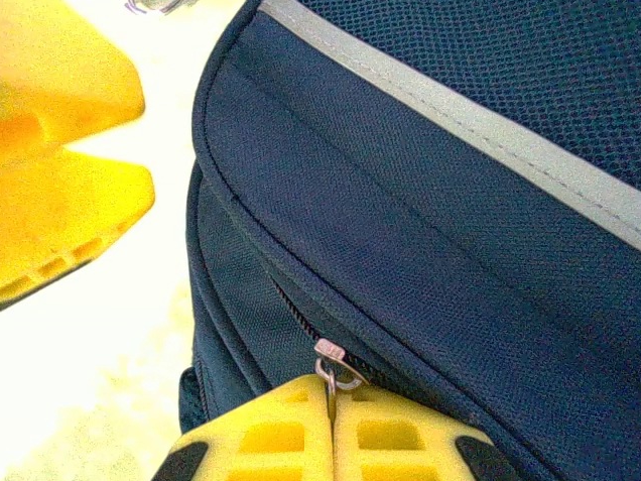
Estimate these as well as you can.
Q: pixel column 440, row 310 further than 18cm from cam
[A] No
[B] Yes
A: [A]
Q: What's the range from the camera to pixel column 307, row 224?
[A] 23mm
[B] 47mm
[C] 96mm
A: [C]
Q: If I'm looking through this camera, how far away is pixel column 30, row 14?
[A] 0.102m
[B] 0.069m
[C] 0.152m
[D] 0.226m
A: [B]
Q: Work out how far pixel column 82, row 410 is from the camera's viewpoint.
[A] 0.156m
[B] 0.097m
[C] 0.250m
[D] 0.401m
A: [C]
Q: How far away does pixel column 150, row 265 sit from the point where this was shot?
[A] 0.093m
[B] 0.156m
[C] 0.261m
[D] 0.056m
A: [C]
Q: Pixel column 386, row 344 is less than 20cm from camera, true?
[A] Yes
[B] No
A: [A]
